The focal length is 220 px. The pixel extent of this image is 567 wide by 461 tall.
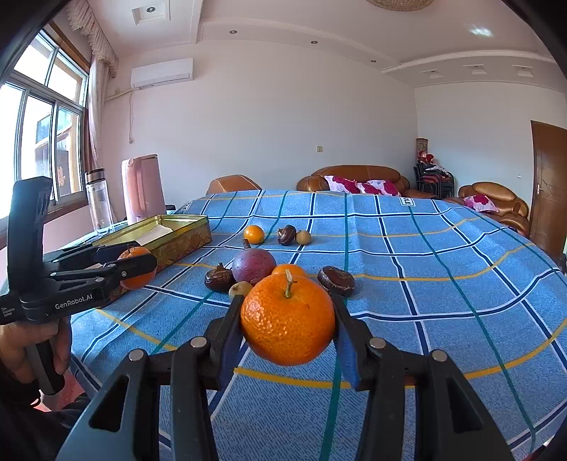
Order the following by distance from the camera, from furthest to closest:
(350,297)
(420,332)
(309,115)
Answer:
(309,115) > (350,297) > (420,332)

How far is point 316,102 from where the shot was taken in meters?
2.671

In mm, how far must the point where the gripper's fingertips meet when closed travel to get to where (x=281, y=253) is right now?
227

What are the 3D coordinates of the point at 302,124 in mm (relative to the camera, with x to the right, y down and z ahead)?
(225, -1669, 2713)

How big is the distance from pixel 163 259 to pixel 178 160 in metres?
2.467

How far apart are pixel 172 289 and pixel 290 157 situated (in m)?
2.835

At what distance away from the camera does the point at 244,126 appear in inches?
96.23

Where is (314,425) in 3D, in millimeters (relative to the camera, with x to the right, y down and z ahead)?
(17, 112, 99)

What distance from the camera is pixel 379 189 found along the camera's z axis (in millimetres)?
2720

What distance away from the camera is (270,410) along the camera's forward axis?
112 mm

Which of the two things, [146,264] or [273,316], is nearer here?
[273,316]

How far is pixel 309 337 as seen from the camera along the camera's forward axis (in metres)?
0.083

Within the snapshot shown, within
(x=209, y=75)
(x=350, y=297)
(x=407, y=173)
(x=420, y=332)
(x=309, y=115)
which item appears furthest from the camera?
(x=407, y=173)

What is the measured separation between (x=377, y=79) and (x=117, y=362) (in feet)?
14.869

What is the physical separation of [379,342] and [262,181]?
9.351 ft

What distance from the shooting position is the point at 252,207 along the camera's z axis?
55.6 cm

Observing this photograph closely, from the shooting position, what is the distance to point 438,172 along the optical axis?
3003 millimetres

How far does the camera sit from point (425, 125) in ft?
10.958

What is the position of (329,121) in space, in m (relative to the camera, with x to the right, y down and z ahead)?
(0.647, -1.836, 2.835)

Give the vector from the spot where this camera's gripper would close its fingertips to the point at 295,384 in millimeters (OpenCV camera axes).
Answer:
(5, 64, 3)

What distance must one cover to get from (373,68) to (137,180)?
4.317m

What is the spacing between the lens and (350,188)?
251.6 centimetres

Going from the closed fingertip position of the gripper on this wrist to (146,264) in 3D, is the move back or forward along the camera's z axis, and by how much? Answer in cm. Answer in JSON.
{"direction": "forward", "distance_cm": 4.3}

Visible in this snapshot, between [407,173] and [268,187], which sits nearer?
[268,187]

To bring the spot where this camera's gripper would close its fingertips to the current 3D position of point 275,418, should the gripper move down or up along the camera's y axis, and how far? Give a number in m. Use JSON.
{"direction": "down", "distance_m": 0.075}

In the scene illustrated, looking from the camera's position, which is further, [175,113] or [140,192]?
[175,113]

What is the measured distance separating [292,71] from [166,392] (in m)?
3.424
